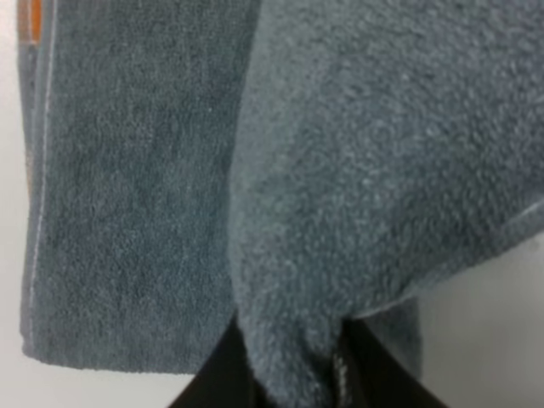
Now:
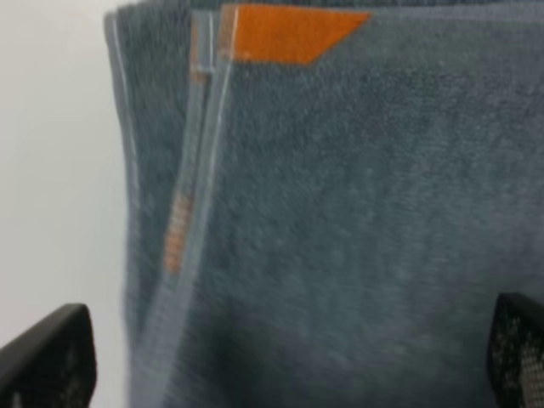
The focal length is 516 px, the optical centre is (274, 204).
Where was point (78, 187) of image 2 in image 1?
out of view
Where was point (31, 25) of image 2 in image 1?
out of view
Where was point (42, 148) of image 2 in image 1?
out of view
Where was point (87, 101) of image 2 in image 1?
out of view
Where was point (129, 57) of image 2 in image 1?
out of view
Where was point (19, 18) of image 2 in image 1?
out of view
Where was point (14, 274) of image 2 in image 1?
out of view
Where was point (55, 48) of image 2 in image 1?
out of view
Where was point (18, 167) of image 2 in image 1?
out of view
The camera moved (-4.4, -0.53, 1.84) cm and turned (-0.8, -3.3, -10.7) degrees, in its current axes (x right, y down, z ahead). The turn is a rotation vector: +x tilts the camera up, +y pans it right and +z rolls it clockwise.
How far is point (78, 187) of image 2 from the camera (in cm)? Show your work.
In image 1: out of view, so can't triangulate
Depth by eye ≈ 20.4 cm
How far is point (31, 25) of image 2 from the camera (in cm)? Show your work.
In image 1: out of view, so can't triangulate
Depth by eye ≈ 19.1 cm
